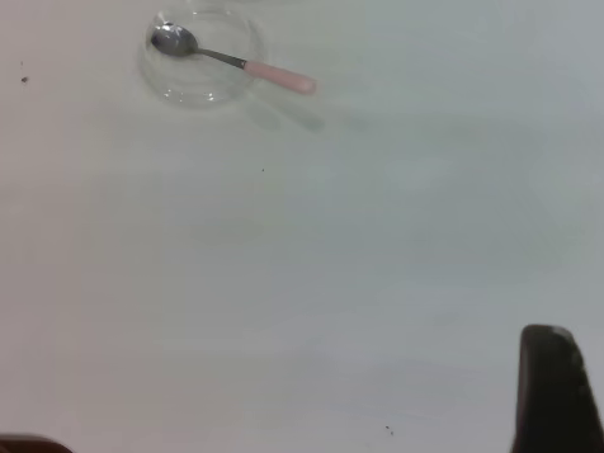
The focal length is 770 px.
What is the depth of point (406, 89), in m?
0.551
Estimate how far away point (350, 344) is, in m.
0.463
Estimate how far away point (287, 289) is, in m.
0.478
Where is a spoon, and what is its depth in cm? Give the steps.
Pixel: (170, 38)
Edges: (152, 33), (315, 87)
Apparent size = √((315 - 152)² + (87 - 33)²) = 172 px
Real size ≈ 12.5 cm
Distance = focal length × real size / apparent size = 770 × 12.5 / 172 = 56.0 cm
